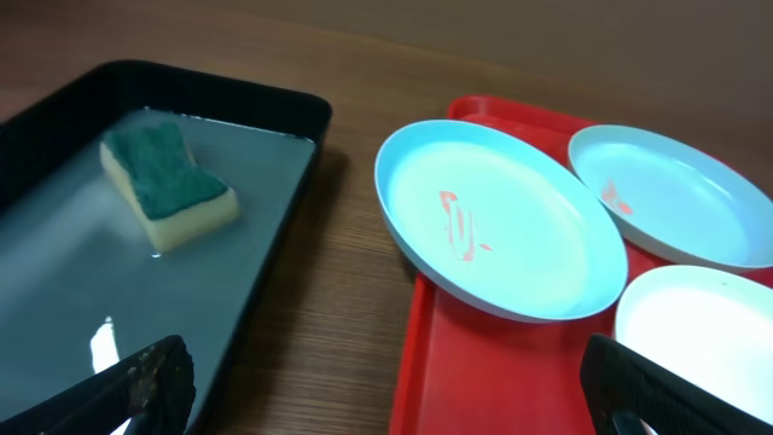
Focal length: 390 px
The displacement from the fingertips to the red tray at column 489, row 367 in the end-effector frame is 57mm right, 96mm down and 87mm forward.
The side of the gripper that the green-topped sponge is on is the left.
The along-axis distance from the fingertips to the green-topped sponge works out to 140mm.
